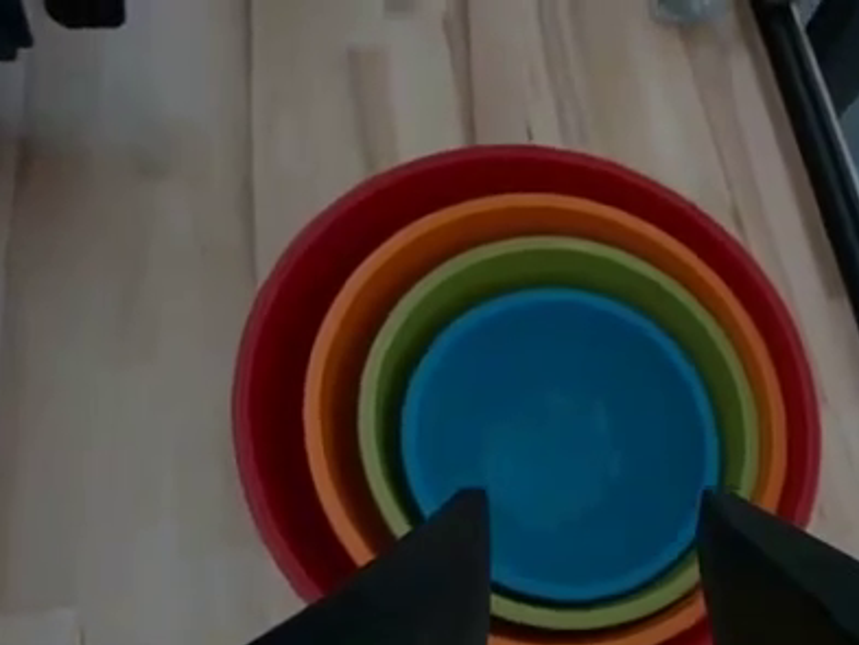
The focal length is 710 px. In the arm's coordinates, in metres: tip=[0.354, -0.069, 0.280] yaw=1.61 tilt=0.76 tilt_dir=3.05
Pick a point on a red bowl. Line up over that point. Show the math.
Red bowl: at (455, 176)
Spot straight below the gripper: (474, 637)
Gap right in the picture: about -0.024 m
Gap up in the picture: about 0.211 m
Picture right, in the arm's axes = (cos(yaw), sin(yaw)) = (cos(1.61), sin(1.61)) = (-0.039, 0.999)
Picture up, in the arm's axes = (-sin(yaw), cos(yaw)) = (-0.999, -0.039)
Move = gap right * picture right + gap up * picture up = -0.024 * (-0.039, 0.999) + 0.211 * (-0.999, -0.039) = (-0.210, -0.032) m
New position = tip + move = (0.354, -0.069) + (-0.210, -0.032) = (0.144, -0.101) m
Length of the move = sqrt((-0.210)^2 + (-0.032)^2) = 0.212 m
Lined up already (within 0.02 m)? 0.212 >= 0.02, so no
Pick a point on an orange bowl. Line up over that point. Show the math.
Orange bowl: at (503, 217)
Spot straight below the gripper: (474, 637)
Gap right in the picture: about 0.002 m
Gap up in the picture: about 0.195 m
Picture right, in the arm's axes = (cos(yaw), sin(yaw)) = (cos(1.61), sin(1.61)) = (-0.039, 0.999)
Picture up, in the arm's axes = (-sin(yaw), cos(yaw)) = (-0.999, -0.039)
Move = gap right * picture right + gap up * picture up = 0.002 * (-0.039, 0.999) + 0.195 * (-0.999, -0.039) = (-0.195, -0.006) m
New position = tip + move = (0.354, -0.069) + (-0.195, -0.006) = (0.159, -0.075) m
Length of the move = sqrt((-0.195)^2 + (-0.006)^2) = 0.195 m
Lined up already (within 0.02 m)? 0.195 >= 0.02, so no
